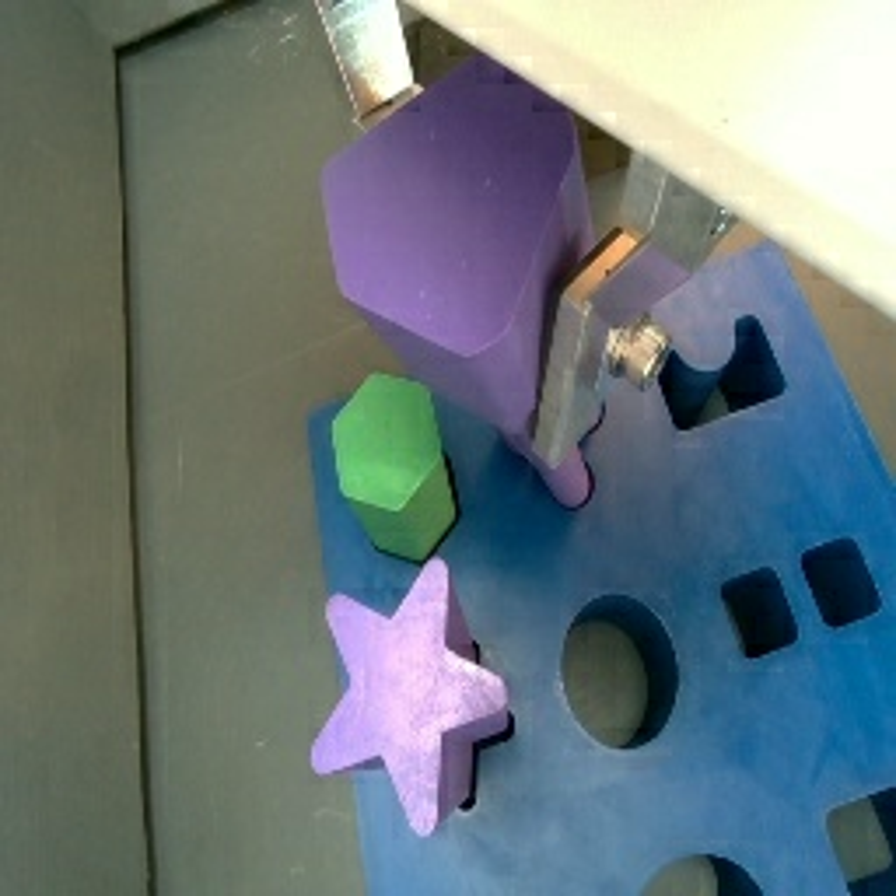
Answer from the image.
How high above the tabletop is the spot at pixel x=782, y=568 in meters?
The spot at pixel x=782, y=568 is 0.049 m above the tabletop.
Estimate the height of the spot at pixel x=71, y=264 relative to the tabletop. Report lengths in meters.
Relative to the tabletop, the height of the spot at pixel x=71, y=264 is 0.030 m.
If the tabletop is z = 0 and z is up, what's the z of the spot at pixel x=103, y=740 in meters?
Relative to the tabletop, the height of the spot at pixel x=103, y=740 is 0.019 m.
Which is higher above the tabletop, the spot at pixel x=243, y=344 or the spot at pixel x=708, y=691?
Of the spot at pixel x=243, y=344 and the spot at pixel x=708, y=691, the spot at pixel x=708, y=691 is higher.
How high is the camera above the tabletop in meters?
The camera is 0.272 m above the tabletop.
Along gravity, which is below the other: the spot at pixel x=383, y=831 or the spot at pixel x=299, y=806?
The one that's lower is the spot at pixel x=299, y=806.
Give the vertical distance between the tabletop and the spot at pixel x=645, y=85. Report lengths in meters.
Relative to the tabletop, the height of the spot at pixel x=645, y=85 is 0.219 m.
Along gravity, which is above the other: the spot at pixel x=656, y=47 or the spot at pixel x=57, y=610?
Of the spot at pixel x=656, y=47 and the spot at pixel x=57, y=610, the spot at pixel x=656, y=47 is higher.
